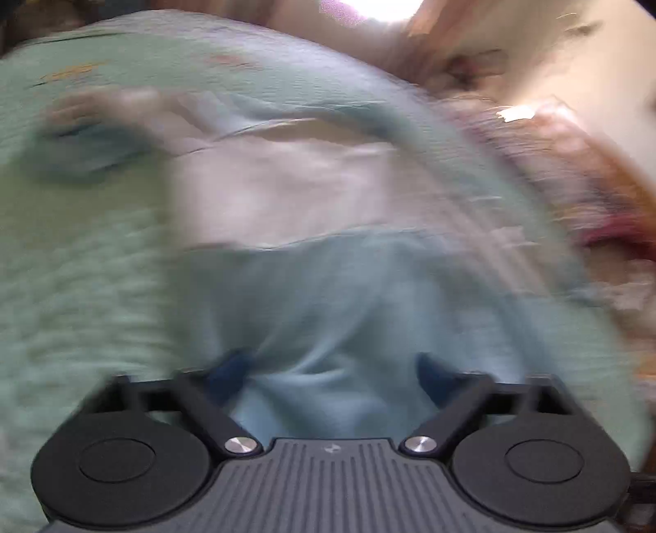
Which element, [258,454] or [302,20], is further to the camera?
[302,20]

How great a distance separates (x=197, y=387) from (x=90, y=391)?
0.266 feet

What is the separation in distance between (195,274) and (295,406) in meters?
0.100

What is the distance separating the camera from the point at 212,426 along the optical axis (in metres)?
0.067

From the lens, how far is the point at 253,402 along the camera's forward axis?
0.138 m

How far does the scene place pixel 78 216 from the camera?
161 millimetres

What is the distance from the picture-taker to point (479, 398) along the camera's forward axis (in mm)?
78

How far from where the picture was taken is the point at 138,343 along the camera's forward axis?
138mm

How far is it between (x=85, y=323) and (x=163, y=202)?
0.118 m

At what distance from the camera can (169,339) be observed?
0.489 feet

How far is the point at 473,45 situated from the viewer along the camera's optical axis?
1.741 metres

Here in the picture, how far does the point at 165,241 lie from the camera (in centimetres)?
18.8

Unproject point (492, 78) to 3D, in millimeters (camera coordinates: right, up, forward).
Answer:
(1335, 1708, 1862)

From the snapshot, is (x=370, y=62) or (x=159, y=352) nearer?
(x=159, y=352)

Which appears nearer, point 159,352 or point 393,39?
point 159,352

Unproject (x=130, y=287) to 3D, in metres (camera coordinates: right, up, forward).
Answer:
(-0.121, -0.003, 0.154)

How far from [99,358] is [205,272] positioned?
0.277ft
